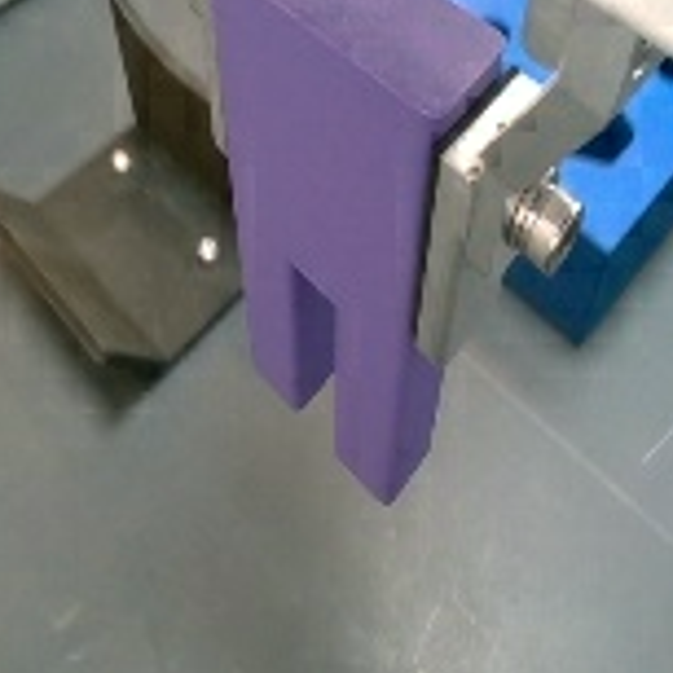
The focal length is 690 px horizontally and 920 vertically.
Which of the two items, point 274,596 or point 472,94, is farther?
point 274,596

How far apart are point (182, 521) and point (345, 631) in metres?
0.077

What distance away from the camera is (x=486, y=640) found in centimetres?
26.3

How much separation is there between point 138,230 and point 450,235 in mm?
275

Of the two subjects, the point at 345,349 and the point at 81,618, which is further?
the point at 81,618

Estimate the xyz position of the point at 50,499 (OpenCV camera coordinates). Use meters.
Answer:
(-0.124, 0.053, 0.292)

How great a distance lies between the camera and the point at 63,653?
26.0 centimetres

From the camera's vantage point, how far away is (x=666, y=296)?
0.343 meters

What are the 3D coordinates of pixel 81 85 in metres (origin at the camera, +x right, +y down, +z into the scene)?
(-0.162, -0.119, 0.428)

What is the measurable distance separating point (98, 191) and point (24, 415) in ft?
0.352

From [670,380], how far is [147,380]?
9.56 inches

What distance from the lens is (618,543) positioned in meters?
0.281

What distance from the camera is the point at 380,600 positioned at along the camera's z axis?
0.271m

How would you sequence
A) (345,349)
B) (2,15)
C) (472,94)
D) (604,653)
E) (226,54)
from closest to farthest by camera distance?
(472,94), (226,54), (345,349), (604,653), (2,15)

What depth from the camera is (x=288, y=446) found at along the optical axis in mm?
304

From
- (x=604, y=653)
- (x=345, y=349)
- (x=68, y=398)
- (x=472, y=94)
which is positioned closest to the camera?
(x=472, y=94)

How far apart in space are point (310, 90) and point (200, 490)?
7.80 inches

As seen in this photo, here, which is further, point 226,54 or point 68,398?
point 68,398

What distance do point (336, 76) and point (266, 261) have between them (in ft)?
0.176

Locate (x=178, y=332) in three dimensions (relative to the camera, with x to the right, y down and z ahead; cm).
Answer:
(-7.6, -0.1, 32.6)

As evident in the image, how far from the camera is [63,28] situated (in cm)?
45.9

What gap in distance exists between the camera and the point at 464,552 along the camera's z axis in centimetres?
28.0

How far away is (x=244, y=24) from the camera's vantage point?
126 mm
